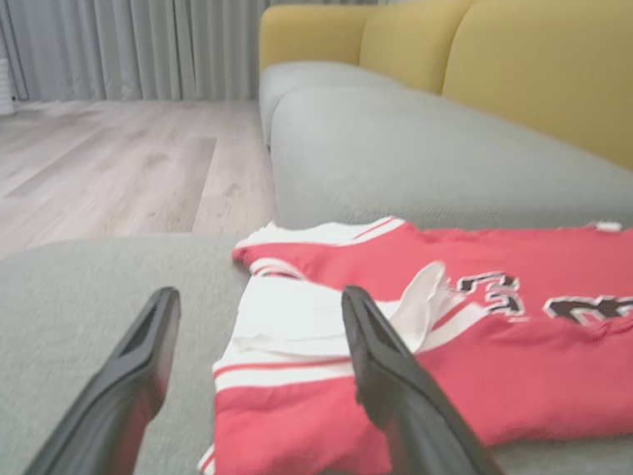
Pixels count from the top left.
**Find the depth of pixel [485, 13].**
1.34m

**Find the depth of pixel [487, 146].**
0.74m

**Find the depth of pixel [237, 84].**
3.47m

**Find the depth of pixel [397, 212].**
0.56m

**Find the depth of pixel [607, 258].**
0.36m

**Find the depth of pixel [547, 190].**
0.61m

